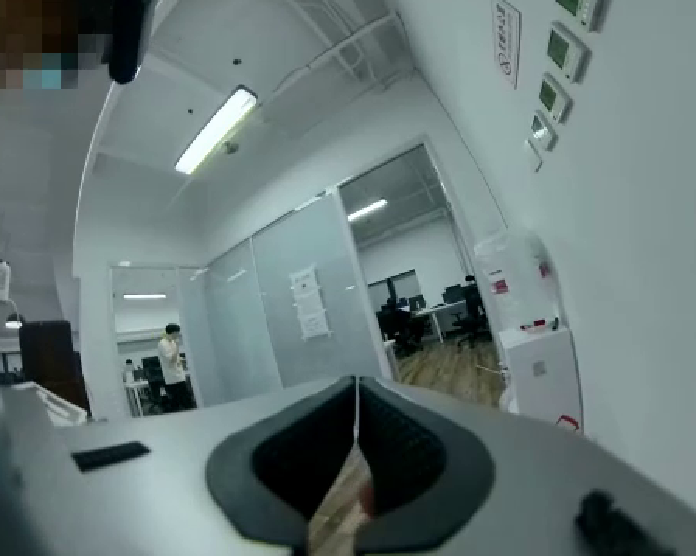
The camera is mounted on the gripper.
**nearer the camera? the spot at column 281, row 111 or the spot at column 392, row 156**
The spot at column 392, row 156 is nearer the lens.

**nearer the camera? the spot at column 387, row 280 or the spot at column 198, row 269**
The spot at column 198, row 269 is nearer the lens.

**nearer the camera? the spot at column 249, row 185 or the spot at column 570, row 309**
The spot at column 570, row 309 is nearer the lens.

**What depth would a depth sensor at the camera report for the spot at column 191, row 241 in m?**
That's 3.29 metres.

